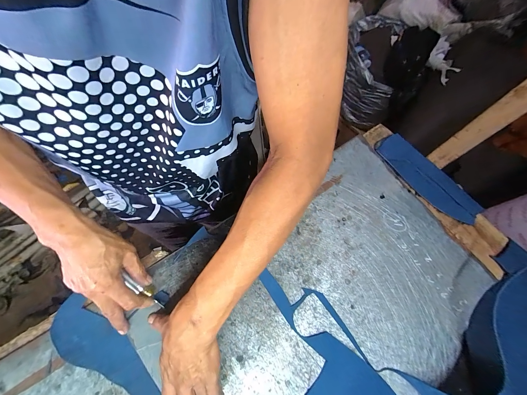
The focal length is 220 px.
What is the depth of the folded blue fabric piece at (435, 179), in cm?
45.6
